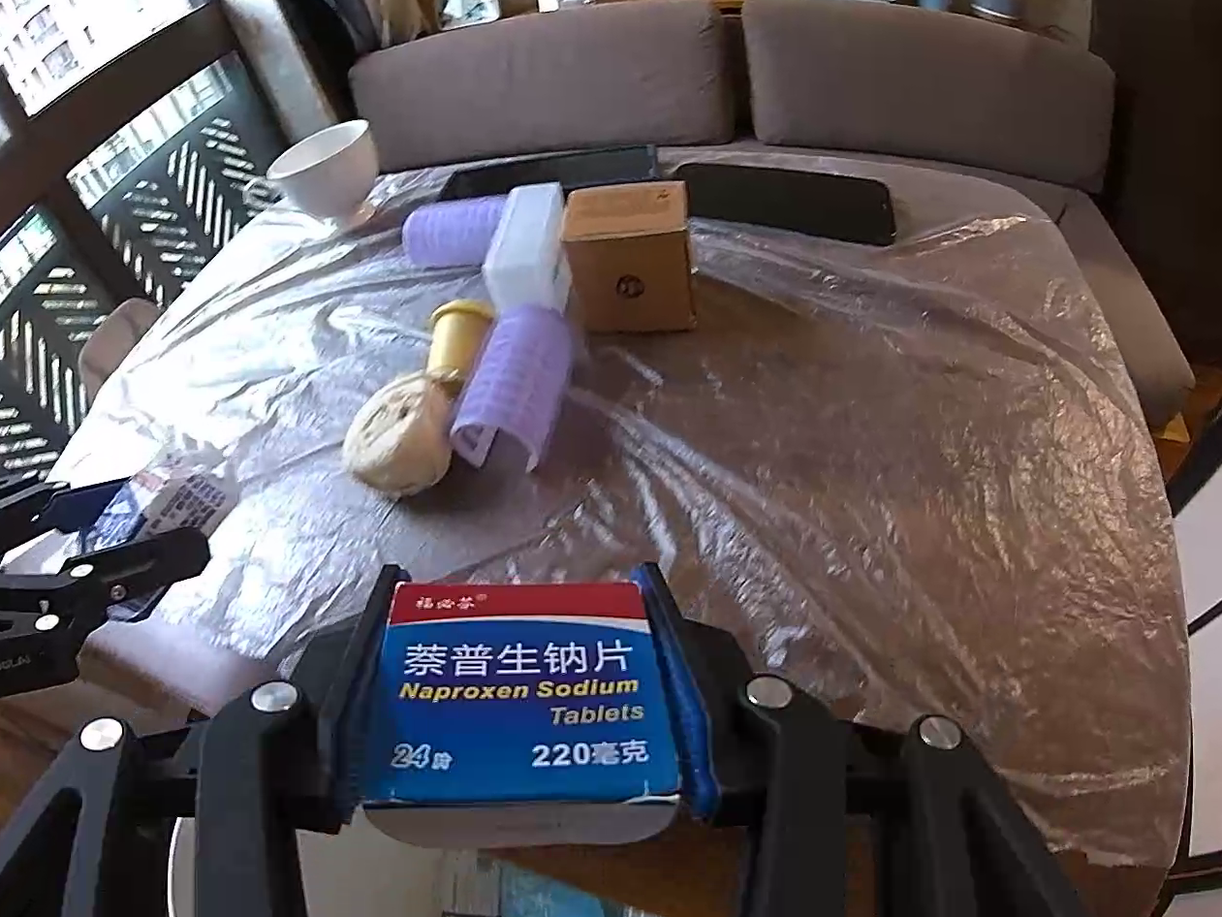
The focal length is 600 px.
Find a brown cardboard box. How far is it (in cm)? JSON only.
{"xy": [624, 236], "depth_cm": 25.0}
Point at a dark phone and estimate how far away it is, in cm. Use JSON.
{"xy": [850, 209], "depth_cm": 30.3}
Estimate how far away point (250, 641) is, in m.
0.235
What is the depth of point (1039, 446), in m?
0.190
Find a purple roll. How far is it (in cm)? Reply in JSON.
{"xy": [516, 389], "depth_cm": 24.6}
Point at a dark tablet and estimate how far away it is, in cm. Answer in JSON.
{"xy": [612, 166], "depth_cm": 37.9}
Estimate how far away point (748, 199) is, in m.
0.328
